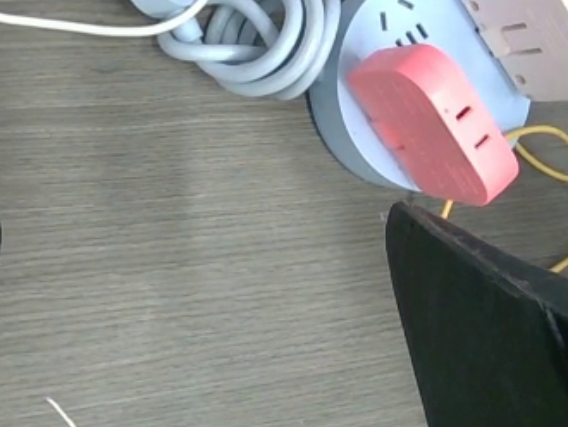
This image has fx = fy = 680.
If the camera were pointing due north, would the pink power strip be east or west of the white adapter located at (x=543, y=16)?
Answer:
West
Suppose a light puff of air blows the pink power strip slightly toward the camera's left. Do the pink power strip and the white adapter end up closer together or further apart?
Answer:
Further apart
